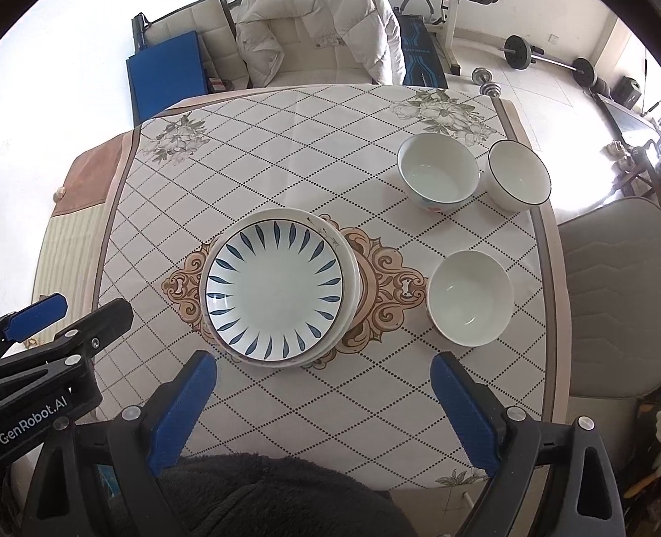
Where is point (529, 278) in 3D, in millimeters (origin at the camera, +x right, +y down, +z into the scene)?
(281, 13, 326)

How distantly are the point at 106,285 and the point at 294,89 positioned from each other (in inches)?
20.18

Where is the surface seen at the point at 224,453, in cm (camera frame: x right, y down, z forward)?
(-14.5, 25.5, 30.7)

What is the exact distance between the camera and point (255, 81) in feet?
2.896

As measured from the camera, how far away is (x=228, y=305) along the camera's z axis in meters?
0.336

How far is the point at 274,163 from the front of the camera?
1.361ft

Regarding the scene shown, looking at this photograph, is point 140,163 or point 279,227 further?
point 140,163

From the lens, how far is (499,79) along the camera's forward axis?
4.163 ft

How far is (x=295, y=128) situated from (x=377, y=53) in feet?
1.916

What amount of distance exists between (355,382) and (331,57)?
101.0 cm

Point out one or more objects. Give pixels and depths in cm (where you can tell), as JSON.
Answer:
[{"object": "worktop", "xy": [306, 143], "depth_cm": 41.8}, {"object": "dark fleecy sleeve", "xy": [279, 505]}]

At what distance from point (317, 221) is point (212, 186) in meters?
0.210

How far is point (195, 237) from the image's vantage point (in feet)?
1.306

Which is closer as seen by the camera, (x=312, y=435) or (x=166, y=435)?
(x=166, y=435)

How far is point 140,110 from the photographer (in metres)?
0.745

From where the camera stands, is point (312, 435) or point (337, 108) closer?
point (312, 435)

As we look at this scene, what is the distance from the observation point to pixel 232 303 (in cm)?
33.9

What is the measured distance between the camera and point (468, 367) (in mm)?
310
